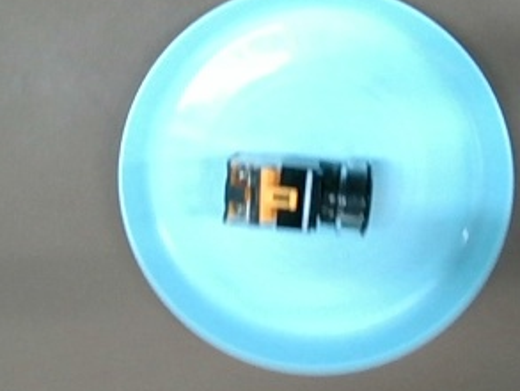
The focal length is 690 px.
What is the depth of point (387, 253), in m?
0.337
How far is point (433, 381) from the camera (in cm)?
35.2
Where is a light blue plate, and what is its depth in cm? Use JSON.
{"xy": [315, 70], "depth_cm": 32.4}
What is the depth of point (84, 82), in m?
0.345
